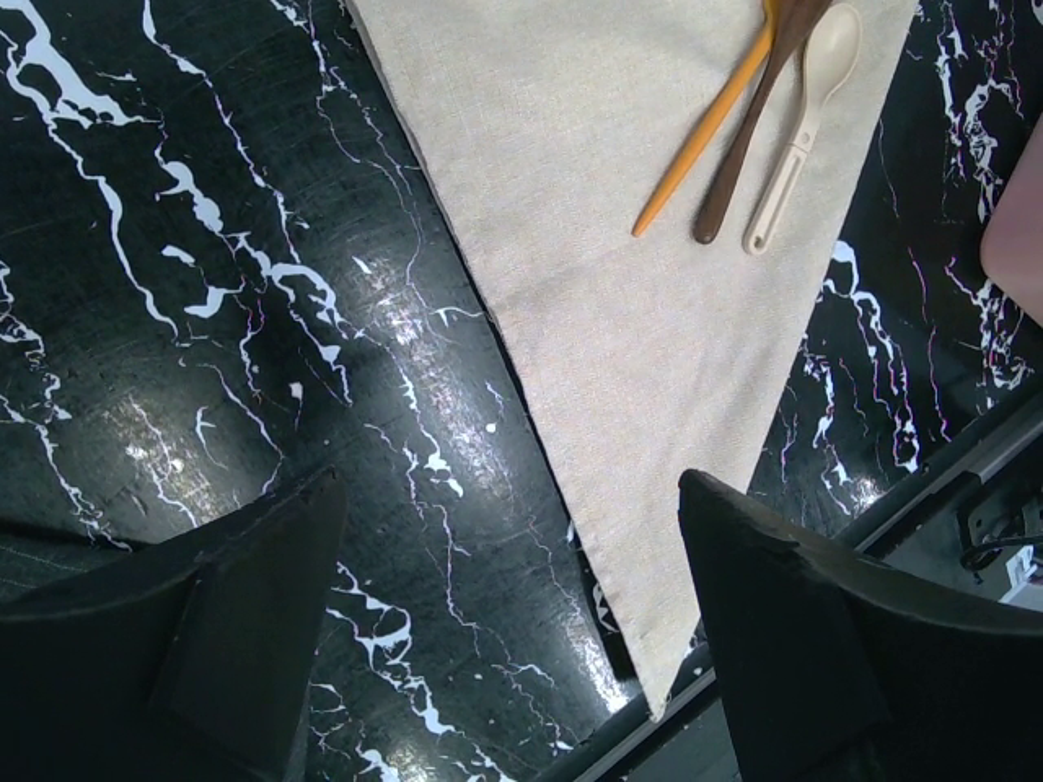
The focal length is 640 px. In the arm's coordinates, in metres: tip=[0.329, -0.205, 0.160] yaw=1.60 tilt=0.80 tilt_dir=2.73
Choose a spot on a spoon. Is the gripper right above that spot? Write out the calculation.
Spoon: pixel (831, 56)
Where the gripper would land: (385, 389)
Gap right in the image: about 0.233 m
Gap up in the image: about 0.168 m
Image right, in the arm's axes = (cos(yaw), sin(yaw)) = (cos(1.60), sin(1.60)) = (-0.029, 1.000)
Image up, in the arm's axes = (-sin(yaw), cos(yaw)) = (-1.000, -0.029)
Move = gap right * image right + gap up * image up = 0.233 * (-0.029, 1.000) + 0.168 * (-1.000, -0.029) = (-0.175, 0.228) m
Target = tip + move = (0.329, -0.205) + (-0.175, 0.228) = (0.154, 0.023) m
Distance to move = sqrt((-0.175)^2 + 0.228^2) = 0.287 m
Lined up (within 0.02 m)? 0.287 >= 0.02, so no
